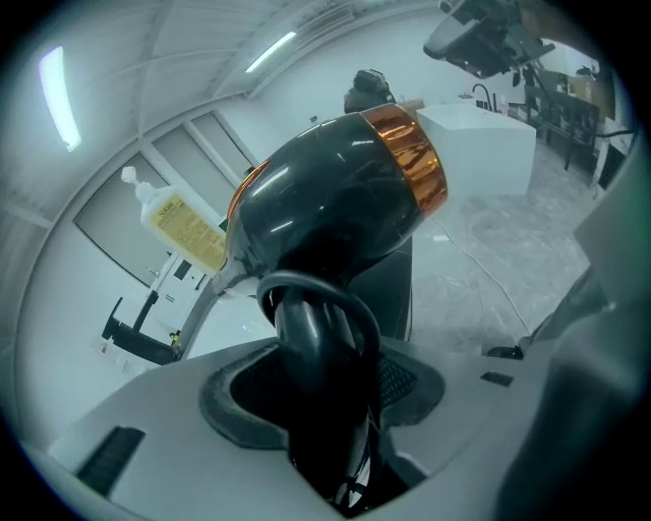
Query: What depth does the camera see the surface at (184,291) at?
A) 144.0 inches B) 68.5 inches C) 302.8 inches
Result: B
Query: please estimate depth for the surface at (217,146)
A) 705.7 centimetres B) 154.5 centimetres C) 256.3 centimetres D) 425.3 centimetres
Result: C
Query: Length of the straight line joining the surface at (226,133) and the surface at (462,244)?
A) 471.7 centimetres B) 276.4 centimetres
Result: A
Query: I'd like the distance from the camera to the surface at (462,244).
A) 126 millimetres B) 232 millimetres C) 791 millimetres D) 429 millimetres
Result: C
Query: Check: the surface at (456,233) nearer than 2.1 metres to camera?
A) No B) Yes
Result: B
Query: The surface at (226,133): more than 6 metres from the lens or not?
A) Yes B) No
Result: B
